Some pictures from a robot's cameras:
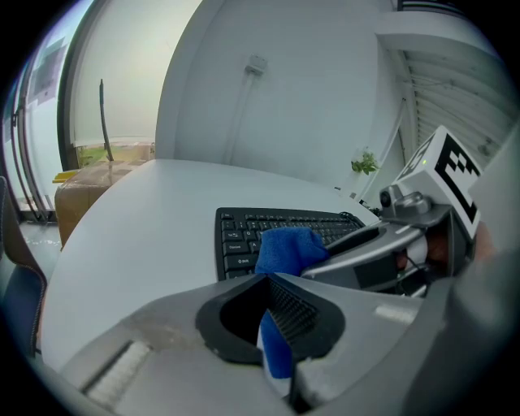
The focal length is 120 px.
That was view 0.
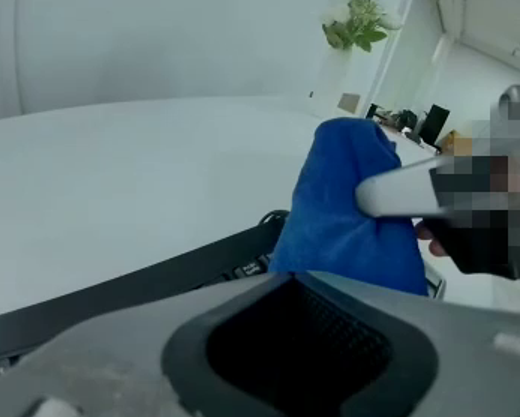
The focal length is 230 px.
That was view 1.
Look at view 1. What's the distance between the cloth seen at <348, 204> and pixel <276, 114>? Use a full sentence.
The estimated distance from pixel <276, 114> to the cloth seen at <348, 204> is 0.390 m.
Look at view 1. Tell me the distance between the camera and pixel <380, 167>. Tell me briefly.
Judging by eye, pixel <380, 167> is 0.119 m from the camera.
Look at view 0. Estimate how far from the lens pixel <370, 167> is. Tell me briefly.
The camera is separated from pixel <370, 167> by 0.509 m.
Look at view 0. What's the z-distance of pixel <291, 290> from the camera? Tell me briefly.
The camera is separated from pixel <291, 290> by 0.072 m.
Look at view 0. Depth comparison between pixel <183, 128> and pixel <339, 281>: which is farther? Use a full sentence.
Measured from the camera, the farther of pixel <183, 128> and pixel <339, 281> is pixel <183, 128>.
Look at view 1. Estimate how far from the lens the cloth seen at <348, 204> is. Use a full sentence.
Looking through the camera, the cloth seen at <348, 204> is about 0.125 m away.
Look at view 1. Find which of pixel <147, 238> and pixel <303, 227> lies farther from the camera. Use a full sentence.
Given pixel <147, 238> and pixel <303, 227>, the farther one from the lens is pixel <147, 238>.
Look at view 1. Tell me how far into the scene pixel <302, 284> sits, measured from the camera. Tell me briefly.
In camera coordinates, pixel <302, 284> has a depth of 0.104 m.
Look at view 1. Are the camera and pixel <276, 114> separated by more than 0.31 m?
Yes.
